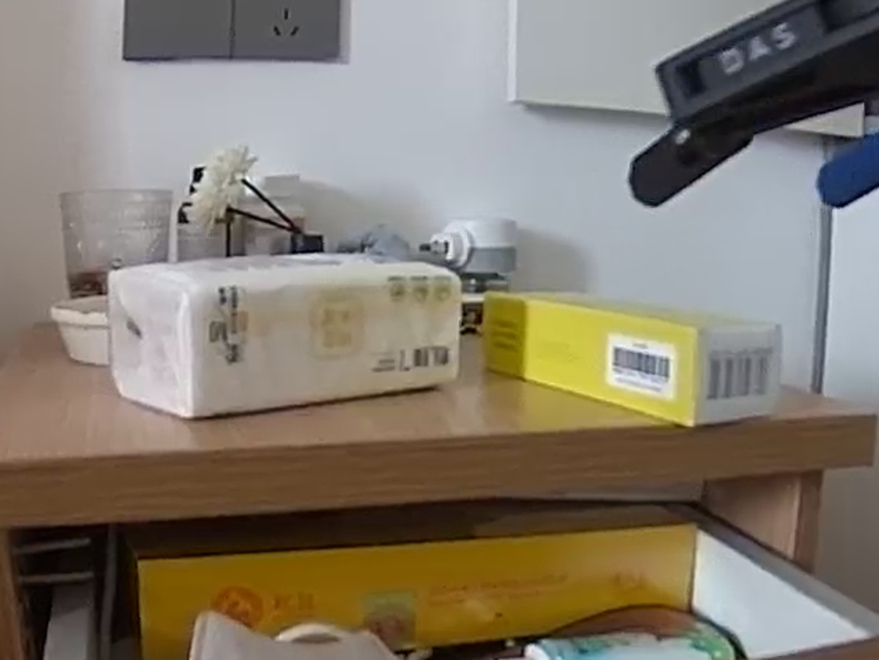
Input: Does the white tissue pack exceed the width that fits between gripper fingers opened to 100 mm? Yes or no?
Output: no
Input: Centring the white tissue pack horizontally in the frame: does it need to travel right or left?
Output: right
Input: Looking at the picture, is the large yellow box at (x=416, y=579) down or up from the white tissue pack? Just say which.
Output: down
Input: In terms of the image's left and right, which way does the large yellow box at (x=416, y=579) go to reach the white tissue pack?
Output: left
